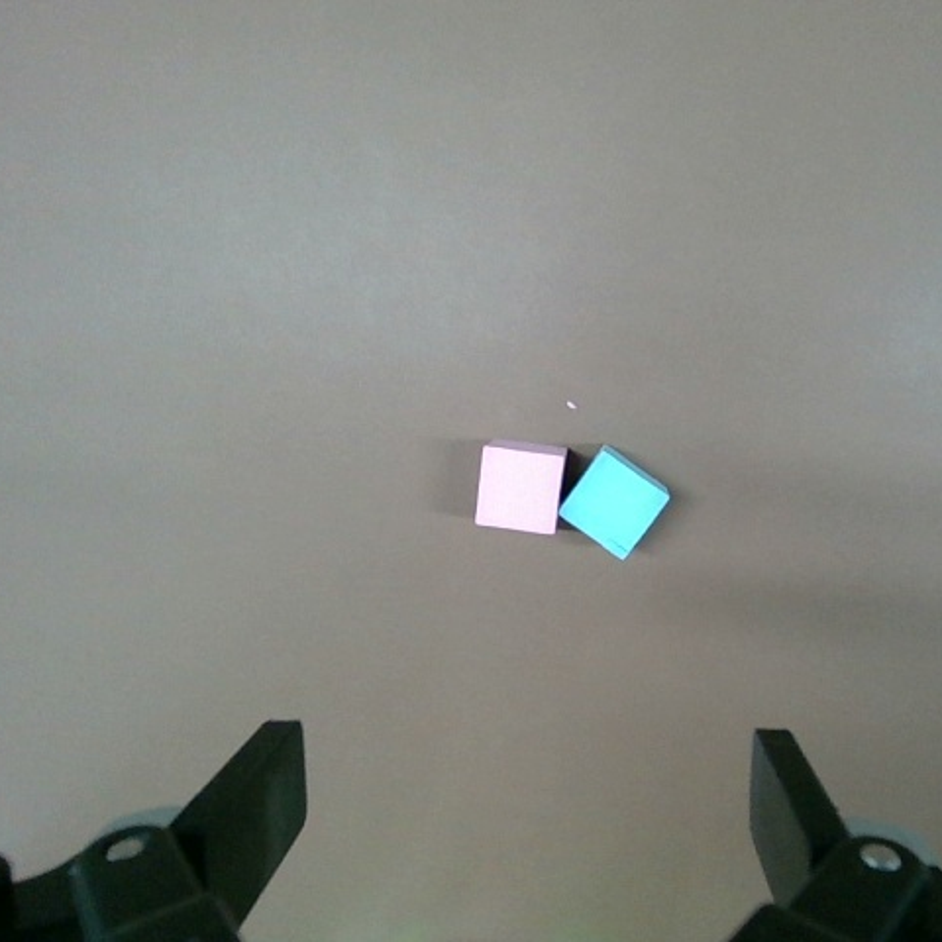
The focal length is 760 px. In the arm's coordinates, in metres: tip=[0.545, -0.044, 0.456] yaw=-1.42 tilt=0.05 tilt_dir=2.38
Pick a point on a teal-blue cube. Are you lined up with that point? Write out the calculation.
Teal-blue cube: at (617, 501)
Where the gripper would land: (586, 498)
Gap right in the image ≈ 0.022 m
Gap up in the image ≈ -0.002 m
Image right, in the arm's axes = (cos(yaw), sin(yaw)) = (cos(-1.42), sin(-1.42)) = (0.150, -0.989)
Image up, in the arm's axes = (-sin(yaw), cos(yaw)) = (0.989, 0.150)
Move = gap right × image right + gap up × image up = 0.022 × (0.150, -0.989) + (-0.002) × (0.989, 0.150) = (0.001, -0.022) m
Goal = tip + move = (0.545, -0.044) + (0.001, -0.022) = (0.546, -0.066) m
Length of the move = √(0.001² + (-0.022)²) = 0.022 m
Lined up (within 0.02 m)? 0.022 ≥ 0.02, so no
